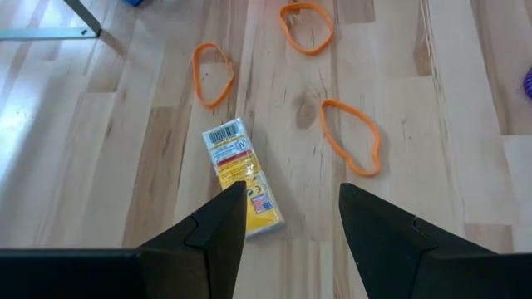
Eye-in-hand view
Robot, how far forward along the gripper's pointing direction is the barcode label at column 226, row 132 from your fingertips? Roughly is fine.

about 0.13 m

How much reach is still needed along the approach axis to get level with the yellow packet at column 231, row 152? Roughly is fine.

about 0.11 m

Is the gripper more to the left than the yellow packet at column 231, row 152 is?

no

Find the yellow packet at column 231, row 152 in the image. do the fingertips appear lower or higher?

lower

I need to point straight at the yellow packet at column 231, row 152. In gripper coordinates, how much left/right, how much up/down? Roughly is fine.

left 0.04 m; down 0.02 m

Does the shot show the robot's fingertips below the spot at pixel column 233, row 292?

no

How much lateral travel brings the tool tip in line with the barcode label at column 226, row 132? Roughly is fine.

left 0.05 m

